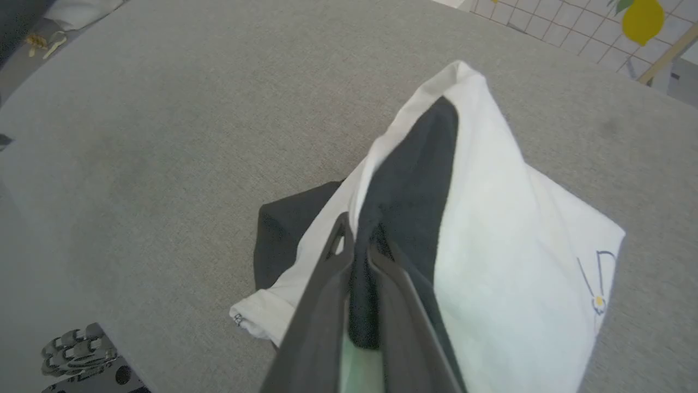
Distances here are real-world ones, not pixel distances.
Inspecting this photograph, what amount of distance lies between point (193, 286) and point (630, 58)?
0.957 m

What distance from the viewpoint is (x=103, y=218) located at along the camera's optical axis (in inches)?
9.27

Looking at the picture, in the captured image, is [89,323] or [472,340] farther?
[89,323]

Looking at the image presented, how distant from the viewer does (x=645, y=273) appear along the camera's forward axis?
6.87 inches

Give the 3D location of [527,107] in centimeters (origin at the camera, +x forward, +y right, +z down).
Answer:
(24.1, 16.1, -8.0)

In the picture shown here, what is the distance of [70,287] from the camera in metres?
0.213

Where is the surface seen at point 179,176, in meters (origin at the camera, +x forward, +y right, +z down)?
(0.241, -0.154, -0.017)

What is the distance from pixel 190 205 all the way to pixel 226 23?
24.4 cm

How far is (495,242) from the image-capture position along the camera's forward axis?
0.443 feet

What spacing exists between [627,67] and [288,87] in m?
0.831

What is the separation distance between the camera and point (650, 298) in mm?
168

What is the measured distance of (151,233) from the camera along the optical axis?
224 mm

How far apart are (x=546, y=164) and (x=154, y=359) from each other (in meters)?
0.330

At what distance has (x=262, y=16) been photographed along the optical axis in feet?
1.075

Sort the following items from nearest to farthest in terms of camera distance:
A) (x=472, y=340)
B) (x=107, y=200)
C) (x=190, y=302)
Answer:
(x=472, y=340) → (x=190, y=302) → (x=107, y=200)

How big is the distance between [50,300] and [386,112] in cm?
33.0

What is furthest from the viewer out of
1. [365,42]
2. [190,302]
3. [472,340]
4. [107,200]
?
[365,42]

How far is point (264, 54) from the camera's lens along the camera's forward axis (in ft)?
0.964

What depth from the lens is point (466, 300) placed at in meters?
0.122

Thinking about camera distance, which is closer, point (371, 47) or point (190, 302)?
point (190, 302)

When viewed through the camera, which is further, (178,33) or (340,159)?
(178,33)

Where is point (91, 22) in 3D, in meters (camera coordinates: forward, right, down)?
(0.389, -0.398, -0.268)

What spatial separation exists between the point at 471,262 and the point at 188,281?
0.654ft
